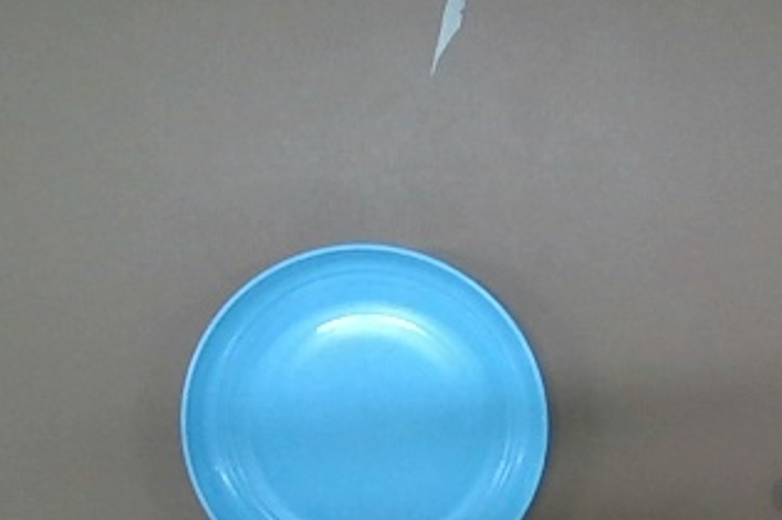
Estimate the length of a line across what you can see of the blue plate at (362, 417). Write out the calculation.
Real span ≈ 19.6 cm
Opposite edges: (181, 424), (545, 424)
Span in pixels = 545 - 181 = 364 px
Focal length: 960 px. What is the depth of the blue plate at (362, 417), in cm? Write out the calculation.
Depth = focal length * real span / span in pixels = 960 * 19.6 / 364 = 51.7 cm
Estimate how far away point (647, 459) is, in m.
0.55
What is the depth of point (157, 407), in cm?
53.6
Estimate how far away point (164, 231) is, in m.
0.52
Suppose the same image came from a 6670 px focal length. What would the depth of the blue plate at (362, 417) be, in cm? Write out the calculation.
Depth = focal length * real span / span in pixels = 6670 * 19.6 / 364 = 359.2 cm
